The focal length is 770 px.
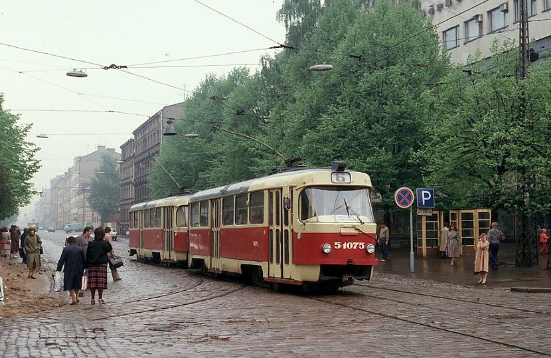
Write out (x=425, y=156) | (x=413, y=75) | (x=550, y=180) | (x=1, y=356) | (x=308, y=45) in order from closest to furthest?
(x=1, y=356) → (x=550, y=180) → (x=425, y=156) → (x=413, y=75) → (x=308, y=45)

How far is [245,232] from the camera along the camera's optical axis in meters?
20.0

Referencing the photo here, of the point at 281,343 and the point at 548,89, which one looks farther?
the point at 548,89

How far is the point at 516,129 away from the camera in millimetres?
25062

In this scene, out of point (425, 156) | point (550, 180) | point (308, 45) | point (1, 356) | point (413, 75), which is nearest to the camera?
point (1, 356)

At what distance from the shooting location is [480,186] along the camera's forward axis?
27859 mm

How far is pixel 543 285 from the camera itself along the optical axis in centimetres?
1912

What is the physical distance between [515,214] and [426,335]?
695 inches

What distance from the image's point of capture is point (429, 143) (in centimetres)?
3134

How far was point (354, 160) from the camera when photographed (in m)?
36.1

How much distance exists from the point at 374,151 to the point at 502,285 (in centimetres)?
1805

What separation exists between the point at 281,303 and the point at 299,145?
85.4ft

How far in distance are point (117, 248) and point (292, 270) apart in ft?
139

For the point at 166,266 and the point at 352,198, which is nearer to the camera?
the point at 352,198

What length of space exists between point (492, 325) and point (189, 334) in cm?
450

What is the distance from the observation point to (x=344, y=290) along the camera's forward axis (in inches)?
736

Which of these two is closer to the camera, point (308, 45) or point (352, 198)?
point (352, 198)

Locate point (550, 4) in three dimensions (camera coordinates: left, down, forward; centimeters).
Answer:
(-1598, -1016, 4472)

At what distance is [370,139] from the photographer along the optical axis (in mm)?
36906

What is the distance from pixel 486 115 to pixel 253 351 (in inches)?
756

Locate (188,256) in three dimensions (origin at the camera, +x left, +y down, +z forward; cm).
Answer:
(309, 277, 2744)

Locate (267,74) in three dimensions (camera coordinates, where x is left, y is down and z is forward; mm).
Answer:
(561, -7041, 51906)

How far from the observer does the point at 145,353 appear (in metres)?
9.16
